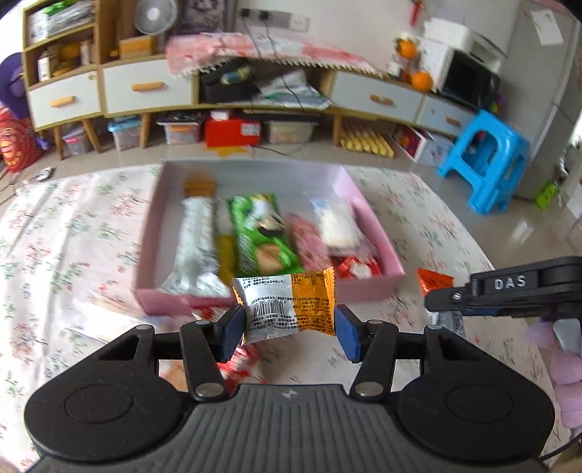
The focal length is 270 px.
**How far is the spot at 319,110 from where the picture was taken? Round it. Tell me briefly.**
Approximately 100 centimetres.

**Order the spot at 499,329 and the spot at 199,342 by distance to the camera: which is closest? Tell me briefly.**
Going with the spot at 199,342.

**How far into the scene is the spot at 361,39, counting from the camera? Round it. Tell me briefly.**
Roughly 101 centimetres from the viewpoint.

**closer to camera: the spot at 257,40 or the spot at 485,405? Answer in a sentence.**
The spot at 485,405 is closest.

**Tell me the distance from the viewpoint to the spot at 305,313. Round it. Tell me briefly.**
16 centimetres.

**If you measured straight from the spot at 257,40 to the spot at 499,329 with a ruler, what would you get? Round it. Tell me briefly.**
Approximately 112 centimetres.

